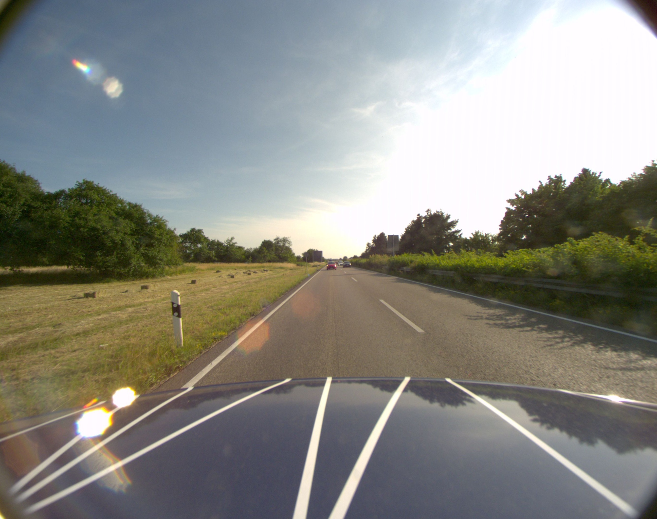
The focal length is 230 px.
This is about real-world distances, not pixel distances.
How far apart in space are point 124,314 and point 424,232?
215 feet

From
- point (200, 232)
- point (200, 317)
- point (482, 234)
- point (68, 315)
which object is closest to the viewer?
point (200, 317)

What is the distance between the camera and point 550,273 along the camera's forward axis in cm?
706

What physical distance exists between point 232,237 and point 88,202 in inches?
1907

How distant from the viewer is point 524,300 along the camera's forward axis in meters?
7.72

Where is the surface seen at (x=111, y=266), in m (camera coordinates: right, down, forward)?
(-20.37, 0.38, 21.58)

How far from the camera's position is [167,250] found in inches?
1064

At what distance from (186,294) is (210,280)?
10.2m

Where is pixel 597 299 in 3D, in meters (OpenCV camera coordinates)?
(6.69, 0.94, 5.77)

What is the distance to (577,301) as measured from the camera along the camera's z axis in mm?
6372

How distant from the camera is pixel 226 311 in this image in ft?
26.9

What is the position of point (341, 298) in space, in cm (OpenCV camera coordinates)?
(52, 159, 1013)

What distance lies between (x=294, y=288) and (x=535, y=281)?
11.5 meters

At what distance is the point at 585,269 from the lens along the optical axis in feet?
20.4

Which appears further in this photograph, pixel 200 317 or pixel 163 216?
pixel 163 216

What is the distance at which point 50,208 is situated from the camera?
21559 millimetres

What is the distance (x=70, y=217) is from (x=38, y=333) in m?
23.6

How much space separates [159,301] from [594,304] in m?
17.1

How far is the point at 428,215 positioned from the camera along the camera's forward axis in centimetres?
7051

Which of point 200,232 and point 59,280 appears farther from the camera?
point 200,232

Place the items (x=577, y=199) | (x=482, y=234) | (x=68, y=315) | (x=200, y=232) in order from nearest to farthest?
(x=68, y=315) < (x=577, y=199) < (x=482, y=234) < (x=200, y=232)

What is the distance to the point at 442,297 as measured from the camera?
9.51 m

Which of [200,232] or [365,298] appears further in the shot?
[200,232]
